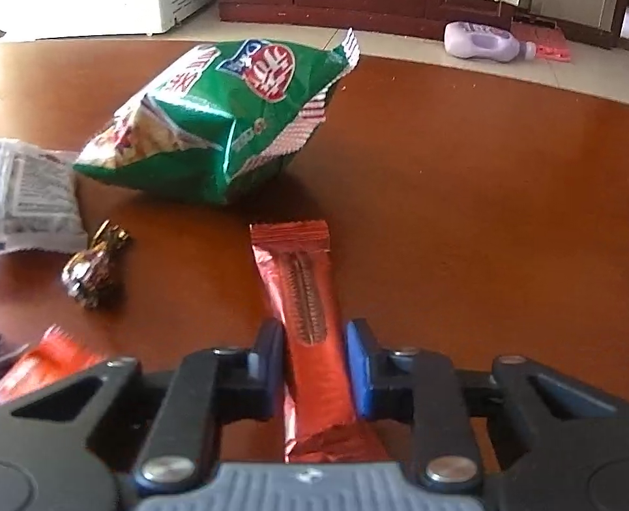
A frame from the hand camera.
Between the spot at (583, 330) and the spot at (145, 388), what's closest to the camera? The spot at (145, 388).
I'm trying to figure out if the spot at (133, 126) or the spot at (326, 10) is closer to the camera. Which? The spot at (133, 126).
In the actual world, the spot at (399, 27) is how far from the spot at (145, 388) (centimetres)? 185.2 centimetres.
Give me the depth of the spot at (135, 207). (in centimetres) 23.9 centimetres.
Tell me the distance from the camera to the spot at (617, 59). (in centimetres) 165.9 centimetres.
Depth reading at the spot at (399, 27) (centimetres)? 167.2 centimetres.
